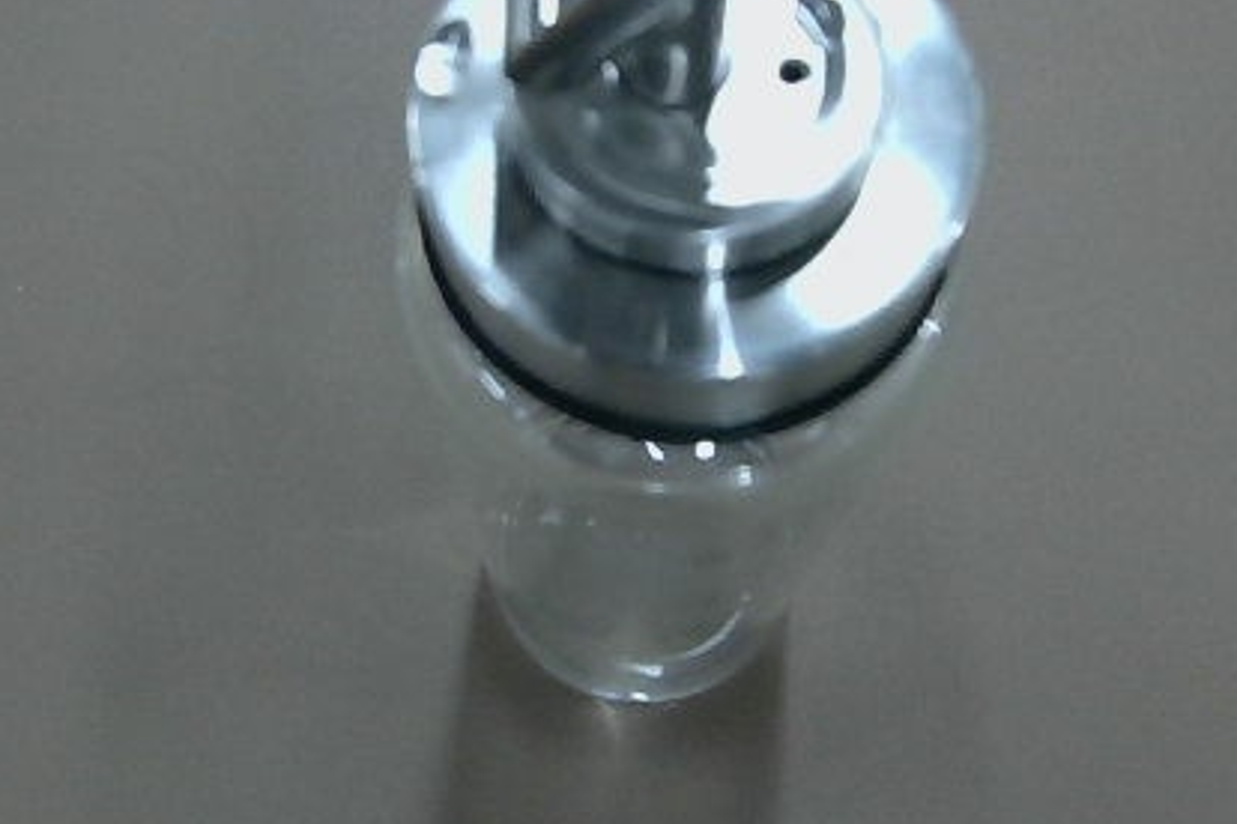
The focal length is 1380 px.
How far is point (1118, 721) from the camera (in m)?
0.260
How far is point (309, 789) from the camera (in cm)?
25.3
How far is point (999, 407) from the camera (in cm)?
28.4
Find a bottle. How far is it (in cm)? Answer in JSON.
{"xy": [694, 105], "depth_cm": 11.3}
